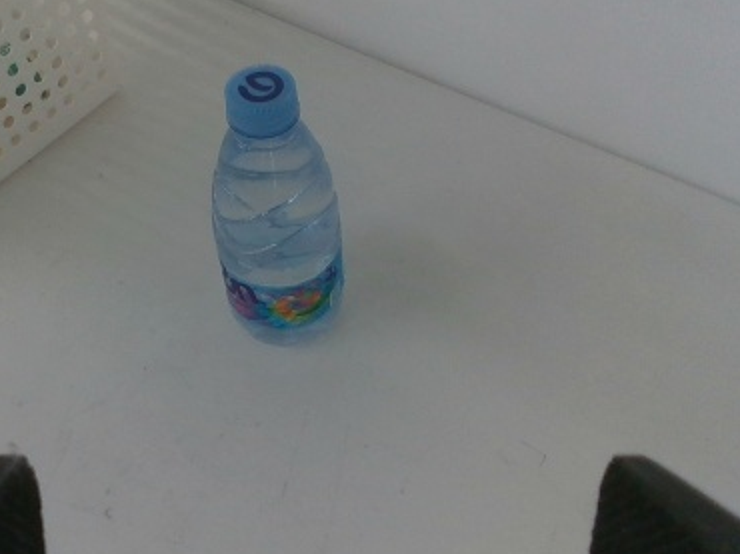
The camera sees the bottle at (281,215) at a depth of 42 centimeters.
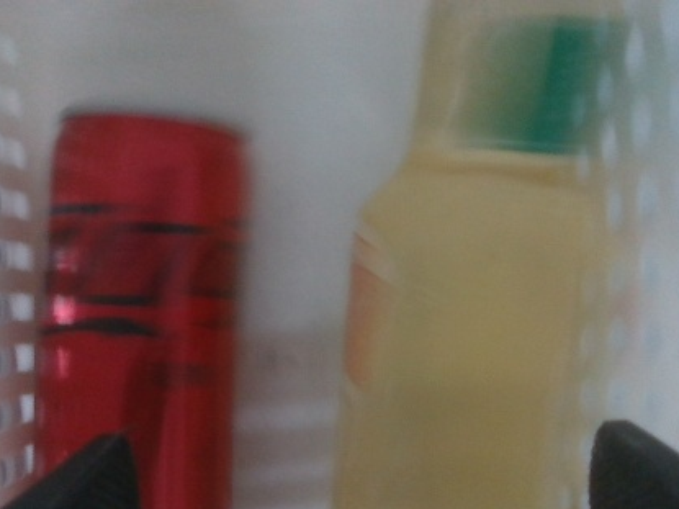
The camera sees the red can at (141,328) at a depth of 20 centimeters.
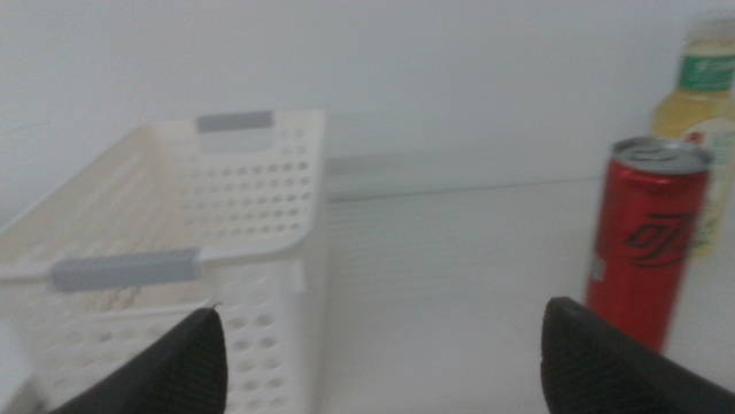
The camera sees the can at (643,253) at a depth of 31 centimeters.
